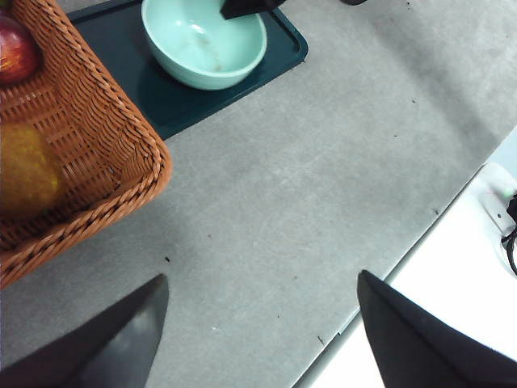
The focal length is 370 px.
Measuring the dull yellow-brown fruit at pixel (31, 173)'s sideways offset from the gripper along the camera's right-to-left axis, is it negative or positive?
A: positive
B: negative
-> A: positive
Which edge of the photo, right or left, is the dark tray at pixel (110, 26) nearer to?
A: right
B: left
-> B: left
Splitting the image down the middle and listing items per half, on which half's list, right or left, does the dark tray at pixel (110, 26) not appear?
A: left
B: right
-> B: right
